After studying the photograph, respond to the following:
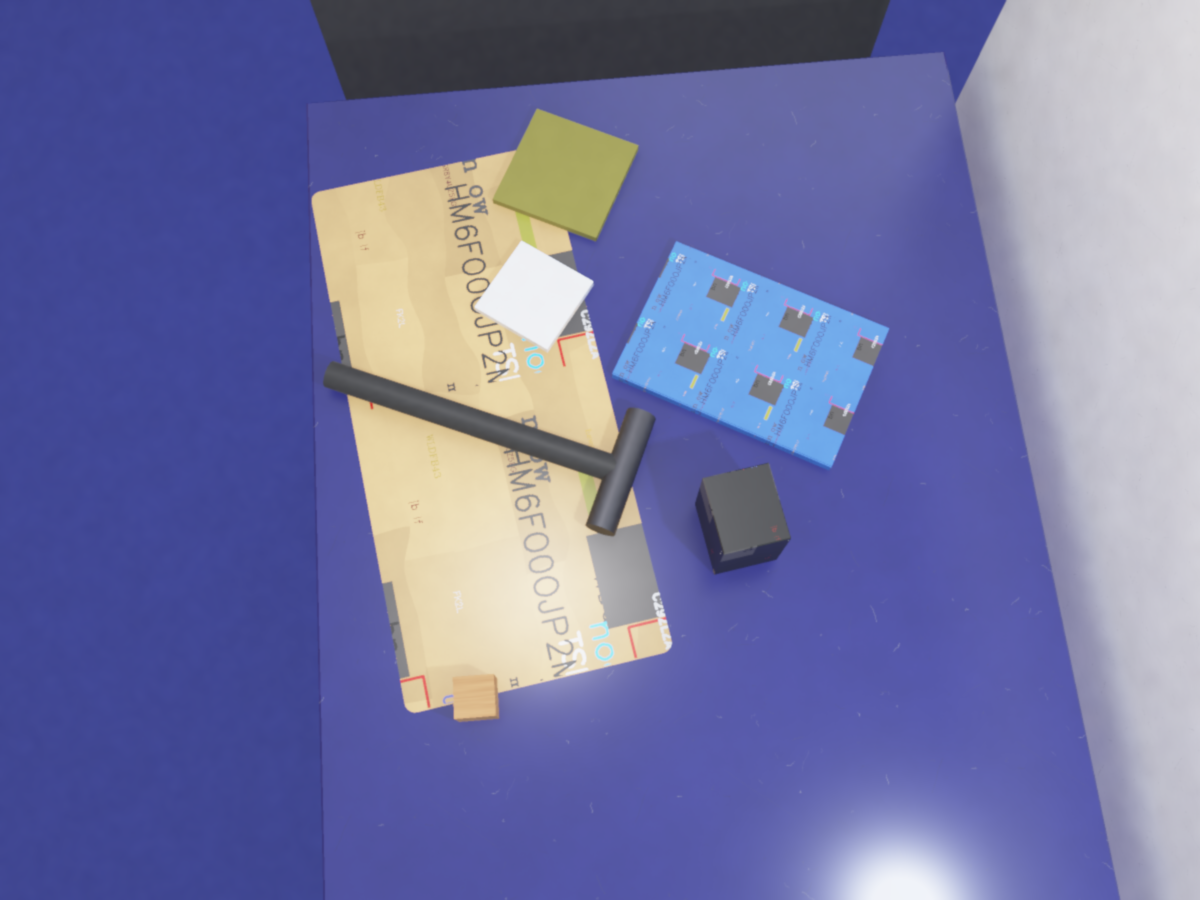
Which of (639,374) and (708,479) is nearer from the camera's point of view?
(708,479)

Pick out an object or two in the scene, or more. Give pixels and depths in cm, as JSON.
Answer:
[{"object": "book", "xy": [751, 355], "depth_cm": 104.6}, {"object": "block", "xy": [475, 697], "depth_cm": 93.7}]

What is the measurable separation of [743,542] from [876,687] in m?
0.177

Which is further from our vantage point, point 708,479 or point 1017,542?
point 1017,542

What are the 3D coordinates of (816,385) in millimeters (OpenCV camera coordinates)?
(191, -57, 1037)

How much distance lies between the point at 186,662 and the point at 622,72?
1099 millimetres

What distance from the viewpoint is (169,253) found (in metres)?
2.015

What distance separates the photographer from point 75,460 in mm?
1906

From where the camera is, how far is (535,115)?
44.13 inches

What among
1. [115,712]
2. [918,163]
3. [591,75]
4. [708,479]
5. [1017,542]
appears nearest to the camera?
[708,479]

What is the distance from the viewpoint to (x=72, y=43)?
2.139 metres

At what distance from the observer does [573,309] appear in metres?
1.062

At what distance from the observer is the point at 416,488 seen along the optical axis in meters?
1.022

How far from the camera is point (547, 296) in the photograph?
1.065 m

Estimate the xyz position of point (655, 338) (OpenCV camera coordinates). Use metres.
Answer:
(0.050, -0.100, 1.051)

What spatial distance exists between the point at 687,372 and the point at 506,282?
0.608ft

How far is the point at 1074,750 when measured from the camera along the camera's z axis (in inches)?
37.62

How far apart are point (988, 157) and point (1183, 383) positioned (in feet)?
1.367
